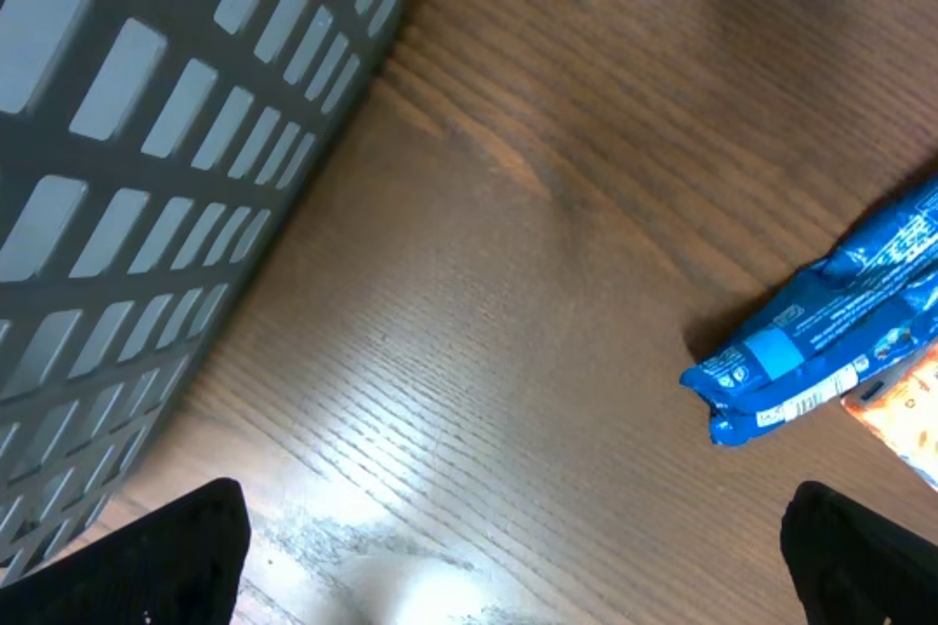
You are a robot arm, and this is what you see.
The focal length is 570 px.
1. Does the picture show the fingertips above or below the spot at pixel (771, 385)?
Below
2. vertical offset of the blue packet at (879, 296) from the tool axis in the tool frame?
Down: 3.3 cm
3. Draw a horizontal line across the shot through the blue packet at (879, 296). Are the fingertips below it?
Yes
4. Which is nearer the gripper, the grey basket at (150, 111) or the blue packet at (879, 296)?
The grey basket
